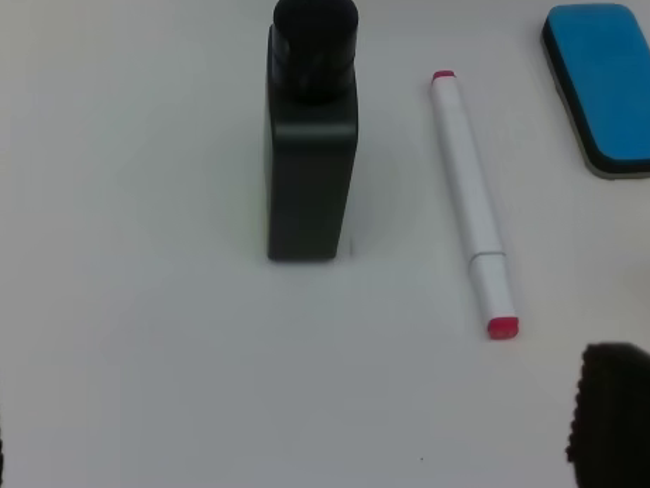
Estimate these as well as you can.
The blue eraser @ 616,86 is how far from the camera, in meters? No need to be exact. Around 0.46 meters.
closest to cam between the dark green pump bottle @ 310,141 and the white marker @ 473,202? The dark green pump bottle is the nearer one.
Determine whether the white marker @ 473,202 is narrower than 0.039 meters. yep
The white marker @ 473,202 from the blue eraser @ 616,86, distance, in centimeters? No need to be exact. They're about 11 centimeters apart.
